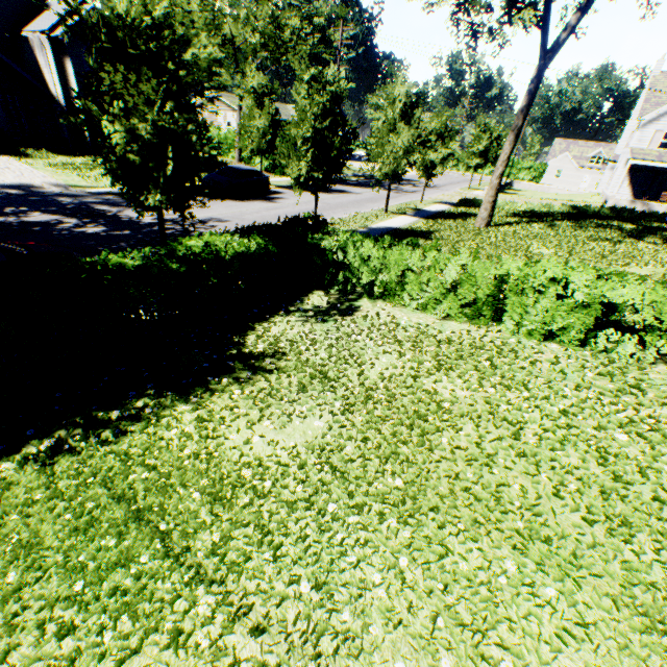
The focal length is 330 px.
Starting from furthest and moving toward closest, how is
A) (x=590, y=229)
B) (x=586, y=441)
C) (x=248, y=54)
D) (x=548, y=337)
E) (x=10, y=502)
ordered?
(x=248, y=54) → (x=590, y=229) → (x=548, y=337) → (x=586, y=441) → (x=10, y=502)

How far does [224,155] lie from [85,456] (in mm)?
37842

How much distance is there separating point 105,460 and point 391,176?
19987mm

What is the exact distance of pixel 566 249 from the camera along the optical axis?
1405 cm

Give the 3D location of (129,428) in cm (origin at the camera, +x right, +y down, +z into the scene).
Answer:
(-280, 131, 459)

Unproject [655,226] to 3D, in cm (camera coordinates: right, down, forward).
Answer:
(1847, -614, 1916)

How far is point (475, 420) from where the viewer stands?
16.2 ft

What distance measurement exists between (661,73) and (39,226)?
176ft

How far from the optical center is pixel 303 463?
4.16m

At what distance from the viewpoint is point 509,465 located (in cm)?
419

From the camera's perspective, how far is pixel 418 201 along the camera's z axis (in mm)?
27375

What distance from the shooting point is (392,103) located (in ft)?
59.9

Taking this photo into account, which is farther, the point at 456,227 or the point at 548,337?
the point at 456,227

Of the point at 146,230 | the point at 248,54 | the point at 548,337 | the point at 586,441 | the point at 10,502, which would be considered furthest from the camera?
the point at 248,54

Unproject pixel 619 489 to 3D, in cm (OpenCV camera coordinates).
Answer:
(329, 179, 383)

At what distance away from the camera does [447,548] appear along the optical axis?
3.23m

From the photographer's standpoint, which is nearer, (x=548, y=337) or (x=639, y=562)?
(x=639, y=562)

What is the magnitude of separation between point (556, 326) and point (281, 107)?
59.2 m

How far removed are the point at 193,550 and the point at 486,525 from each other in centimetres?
293

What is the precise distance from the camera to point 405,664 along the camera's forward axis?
8.13ft

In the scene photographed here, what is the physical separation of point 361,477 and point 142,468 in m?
2.65

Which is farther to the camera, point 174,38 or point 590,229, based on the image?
point 590,229

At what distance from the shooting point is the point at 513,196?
38688 millimetres
